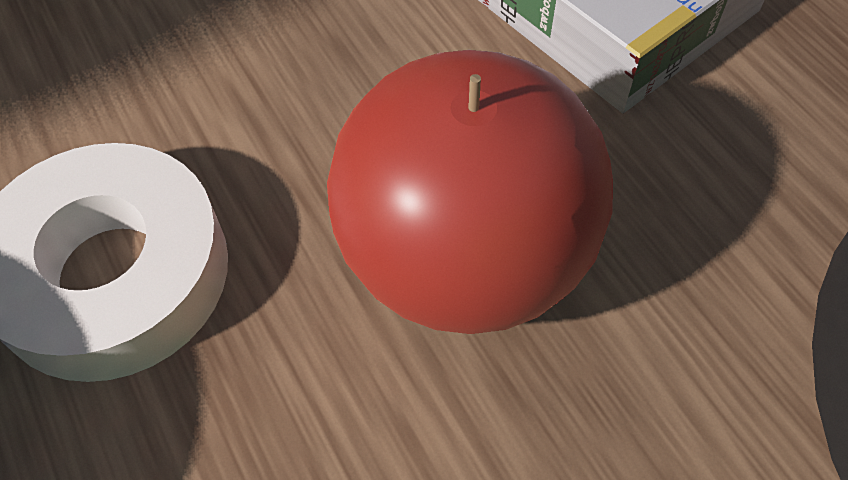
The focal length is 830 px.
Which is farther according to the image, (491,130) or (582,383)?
(582,383)

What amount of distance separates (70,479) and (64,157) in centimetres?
9.6

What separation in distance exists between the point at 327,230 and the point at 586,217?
9.3 cm

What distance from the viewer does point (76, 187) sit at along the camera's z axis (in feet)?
0.814

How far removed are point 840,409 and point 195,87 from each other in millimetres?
227

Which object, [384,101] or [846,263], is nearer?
[384,101]

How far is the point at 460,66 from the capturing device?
0.204 metres

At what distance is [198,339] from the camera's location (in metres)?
0.243

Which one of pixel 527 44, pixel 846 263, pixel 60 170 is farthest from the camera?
pixel 527 44

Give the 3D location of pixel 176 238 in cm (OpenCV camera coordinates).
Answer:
(-7.1, 0.0, 23.8)

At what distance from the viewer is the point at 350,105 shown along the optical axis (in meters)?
0.287

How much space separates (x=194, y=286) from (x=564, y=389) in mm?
108

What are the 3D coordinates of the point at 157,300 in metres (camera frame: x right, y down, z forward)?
(-0.074, 0.017, 0.228)

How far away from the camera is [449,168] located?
0.189 m

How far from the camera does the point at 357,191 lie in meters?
0.200

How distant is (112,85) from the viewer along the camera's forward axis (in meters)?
0.294

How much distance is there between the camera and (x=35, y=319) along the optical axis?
0.740 ft

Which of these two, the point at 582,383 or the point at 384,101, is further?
the point at 582,383

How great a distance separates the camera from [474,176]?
0.189 meters

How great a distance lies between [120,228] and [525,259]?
0.455 feet

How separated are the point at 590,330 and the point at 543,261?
5.5cm

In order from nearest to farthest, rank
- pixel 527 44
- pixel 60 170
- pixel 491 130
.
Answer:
pixel 491 130, pixel 60 170, pixel 527 44

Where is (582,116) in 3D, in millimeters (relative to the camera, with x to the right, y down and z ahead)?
(40, -31, 206)
